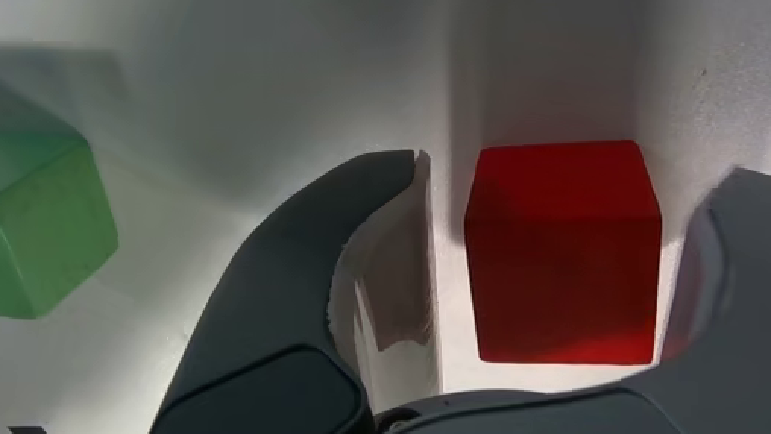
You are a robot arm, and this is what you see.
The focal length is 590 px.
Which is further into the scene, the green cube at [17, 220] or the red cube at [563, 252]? green cube
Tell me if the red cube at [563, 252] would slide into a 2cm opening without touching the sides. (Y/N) N.
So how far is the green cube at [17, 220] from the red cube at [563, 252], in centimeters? 14.1
